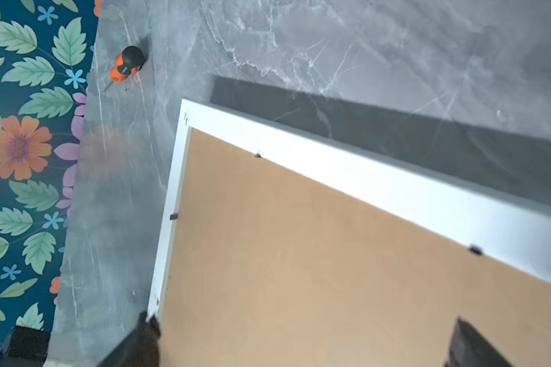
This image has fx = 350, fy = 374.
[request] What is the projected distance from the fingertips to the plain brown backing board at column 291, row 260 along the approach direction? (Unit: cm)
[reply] 8.7 centimetres.
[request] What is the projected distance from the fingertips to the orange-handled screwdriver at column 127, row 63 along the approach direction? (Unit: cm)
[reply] 33.5 centimetres.
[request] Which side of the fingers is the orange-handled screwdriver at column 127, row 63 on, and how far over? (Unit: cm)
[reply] 19.2 centimetres left.
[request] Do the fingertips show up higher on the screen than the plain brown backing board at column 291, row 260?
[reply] No.
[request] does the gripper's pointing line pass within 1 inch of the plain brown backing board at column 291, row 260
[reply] No.
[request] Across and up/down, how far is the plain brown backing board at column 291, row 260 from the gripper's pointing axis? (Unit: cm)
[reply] 0.3 centimetres left, then 5.9 centimetres down.
